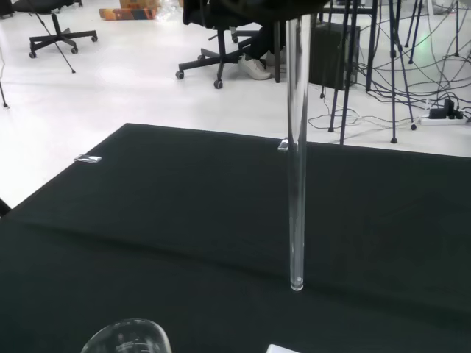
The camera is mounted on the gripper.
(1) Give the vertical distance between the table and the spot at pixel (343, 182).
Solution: roughly 0 mm
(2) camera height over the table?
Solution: roughly 377 mm
